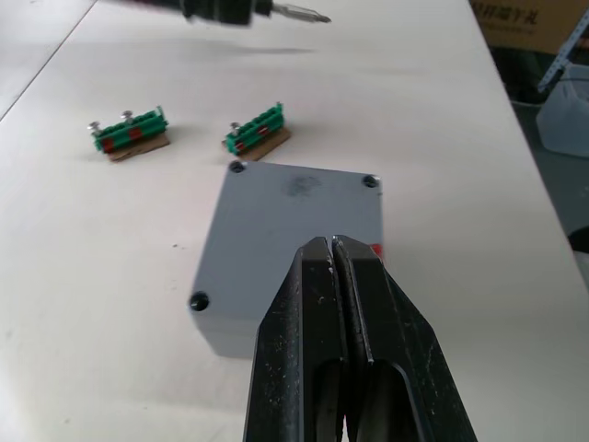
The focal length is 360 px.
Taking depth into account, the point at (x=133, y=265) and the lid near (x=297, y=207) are 0.105 m apart.
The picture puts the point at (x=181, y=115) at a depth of 0.272 m.
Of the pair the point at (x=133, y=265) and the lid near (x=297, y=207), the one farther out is the point at (x=133, y=265).
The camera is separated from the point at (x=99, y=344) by 0.176 m.
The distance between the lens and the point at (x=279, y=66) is 0.306 m.
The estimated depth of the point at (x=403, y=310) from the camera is 0.067 m.
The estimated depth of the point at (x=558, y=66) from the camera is 1.224 m.
